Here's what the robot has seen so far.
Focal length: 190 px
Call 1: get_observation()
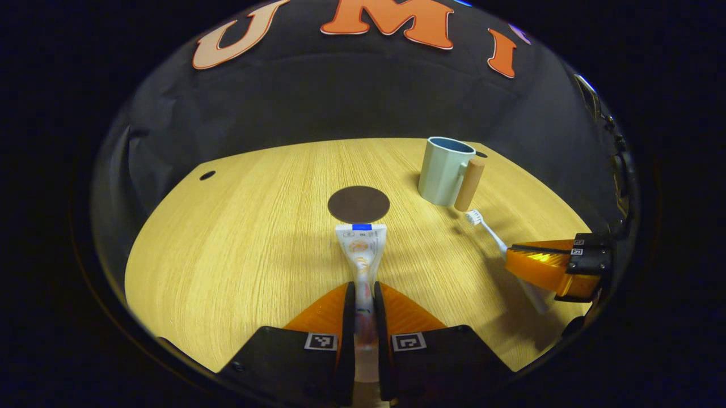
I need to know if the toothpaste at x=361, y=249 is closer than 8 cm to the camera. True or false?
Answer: false
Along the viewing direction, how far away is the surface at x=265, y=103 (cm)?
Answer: I'd estimate 35.4 cm.
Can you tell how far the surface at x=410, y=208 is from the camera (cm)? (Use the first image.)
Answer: The surface at x=410, y=208 sits about 26.9 cm away.
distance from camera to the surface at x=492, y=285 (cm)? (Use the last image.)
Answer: Estimated at 15.9 cm.
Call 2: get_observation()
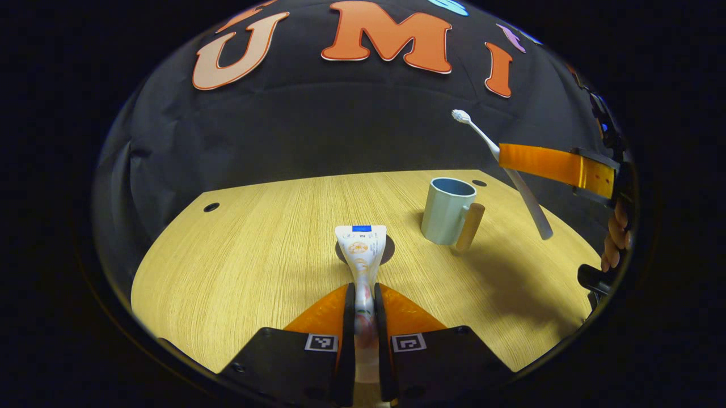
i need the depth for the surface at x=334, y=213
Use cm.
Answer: Looks like 35.9 cm.
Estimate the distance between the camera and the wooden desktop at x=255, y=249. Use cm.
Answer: About 25.4 cm from the camera.
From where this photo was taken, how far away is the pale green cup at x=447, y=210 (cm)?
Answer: It's 24.3 cm away.
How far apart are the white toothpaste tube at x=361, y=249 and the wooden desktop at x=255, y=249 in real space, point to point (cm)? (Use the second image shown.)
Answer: Looks like 20.8 cm.
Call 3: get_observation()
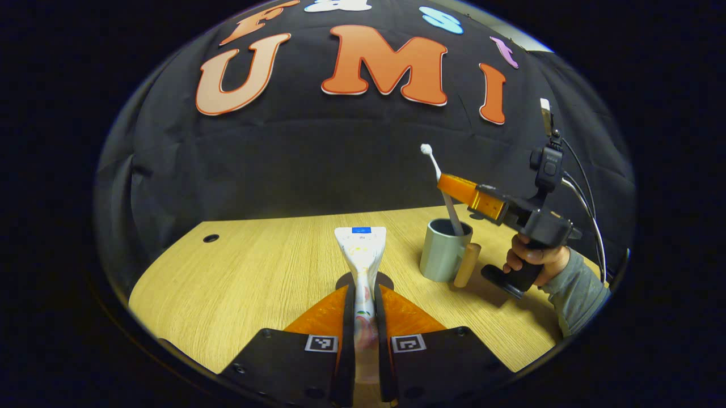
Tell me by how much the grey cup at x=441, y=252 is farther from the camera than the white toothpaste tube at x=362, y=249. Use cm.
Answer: Estimated 13.7 cm.
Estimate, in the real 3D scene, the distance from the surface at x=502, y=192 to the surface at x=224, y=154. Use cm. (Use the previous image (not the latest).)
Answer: Around 86.8 cm.
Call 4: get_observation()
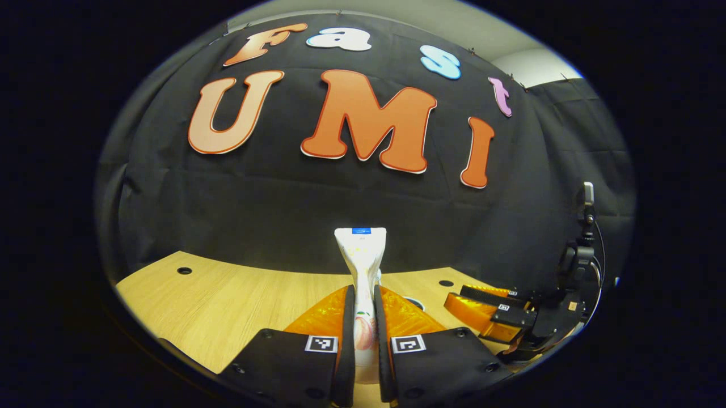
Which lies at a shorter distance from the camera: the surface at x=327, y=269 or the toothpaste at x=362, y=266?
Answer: Going with the toothpaste at x=362, y=266.
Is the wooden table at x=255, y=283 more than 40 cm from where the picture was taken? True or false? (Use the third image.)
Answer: false
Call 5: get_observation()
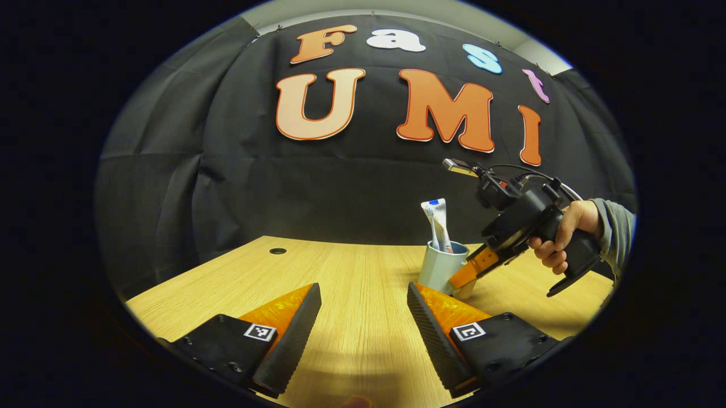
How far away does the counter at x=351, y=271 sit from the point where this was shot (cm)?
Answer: It's about 44.3 cm away.
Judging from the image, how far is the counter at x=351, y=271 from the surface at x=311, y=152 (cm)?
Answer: Approximately 41.5 cm.
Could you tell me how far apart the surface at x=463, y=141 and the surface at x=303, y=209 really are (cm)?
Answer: Around 60.5 cm.
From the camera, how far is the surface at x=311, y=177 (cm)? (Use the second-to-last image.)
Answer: It's 45.6 cm away.
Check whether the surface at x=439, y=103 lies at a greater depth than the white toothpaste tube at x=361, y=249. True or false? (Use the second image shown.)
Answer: true
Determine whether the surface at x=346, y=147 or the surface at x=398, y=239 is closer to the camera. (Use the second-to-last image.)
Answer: the surface at x=346, y=147
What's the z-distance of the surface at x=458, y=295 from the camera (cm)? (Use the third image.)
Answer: Roughly 26.7 cm from the viewpoint.
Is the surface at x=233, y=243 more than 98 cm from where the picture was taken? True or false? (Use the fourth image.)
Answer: false
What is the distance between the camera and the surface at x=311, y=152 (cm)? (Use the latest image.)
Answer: 52.3 cm.
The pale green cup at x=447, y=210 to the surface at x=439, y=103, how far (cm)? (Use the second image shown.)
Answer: Roughly 43.2 cm in a straight line.
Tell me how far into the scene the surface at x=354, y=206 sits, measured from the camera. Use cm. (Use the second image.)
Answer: It's roughly 38.5 cm from the lens.
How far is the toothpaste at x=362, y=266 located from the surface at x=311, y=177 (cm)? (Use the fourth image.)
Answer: 38.2 cm
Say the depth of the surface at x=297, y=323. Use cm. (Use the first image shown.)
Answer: About 8.0 cm from the camera.
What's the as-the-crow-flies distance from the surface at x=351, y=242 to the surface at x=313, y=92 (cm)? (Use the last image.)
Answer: About 59.6 cm.
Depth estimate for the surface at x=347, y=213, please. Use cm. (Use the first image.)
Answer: Around 25.8 cm.
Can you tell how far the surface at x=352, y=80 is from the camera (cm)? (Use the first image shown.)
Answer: 36.1 cm.
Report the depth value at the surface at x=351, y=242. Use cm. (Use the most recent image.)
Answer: Approximately 62.0 cm.
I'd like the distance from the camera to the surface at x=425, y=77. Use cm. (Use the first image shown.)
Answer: It's roughly 37.7 cm from the lens.
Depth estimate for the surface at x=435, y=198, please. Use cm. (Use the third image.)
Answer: The depth is 69.7 cm.
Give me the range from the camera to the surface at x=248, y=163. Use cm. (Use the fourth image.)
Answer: Depth: 39.4 cm.
